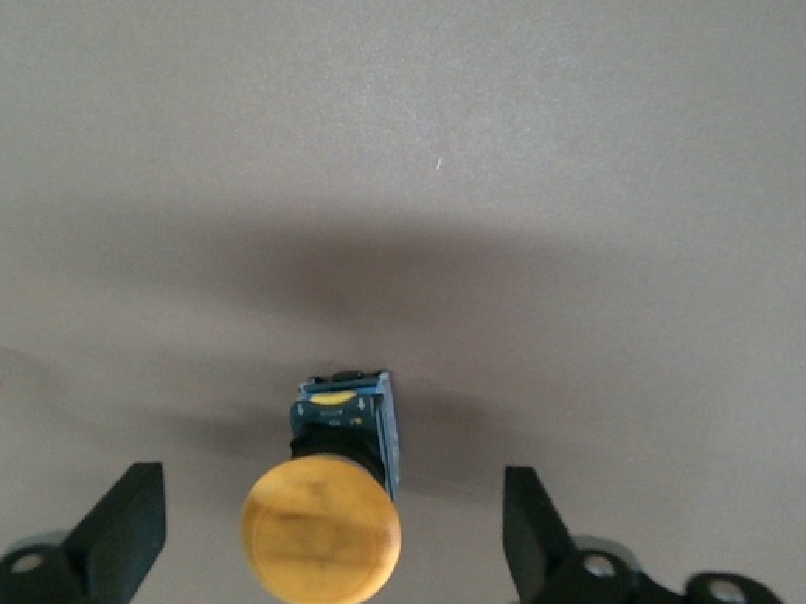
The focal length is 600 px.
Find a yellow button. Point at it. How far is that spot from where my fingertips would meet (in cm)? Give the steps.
Where the fingertips would meet: at (340, 483), depth ≈ 16.4 cm
Yellow button: at (319, 522), depth ≈ 13.4 cm
Forward = object depth − fingertip depth = 13.4 − 16.4 = -3.0 cm
Right of the fingertips ≈ -0.3 cm
Down from the fingertips ≈ -0.2 cm
Total distance = √(forward² + right² + down²) = √((-3.0)² + (-0.3)² + (-0.2)²) = 3.0 cm
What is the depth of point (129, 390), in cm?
21.7
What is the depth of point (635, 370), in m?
0.206
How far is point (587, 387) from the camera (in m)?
0.207
